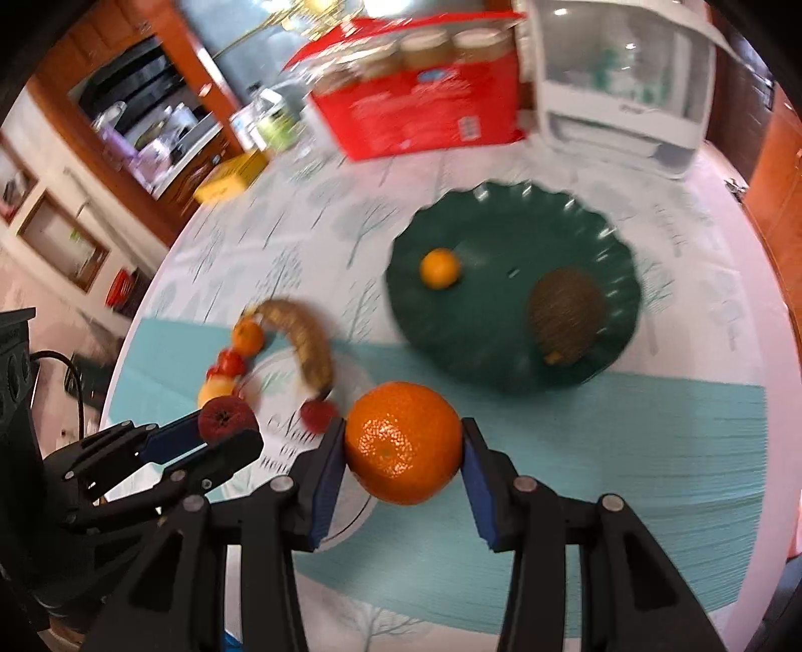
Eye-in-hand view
In this photo, which edge of the avocado at (567, 314) faces toward the small orange fruit at (440, 267): right or left?
left

Working leftmost-first in the camera view, which should be grasped before the other, the avocado at (567, 314) or the small orange fruit at (440, 267)?
the small orange fruit

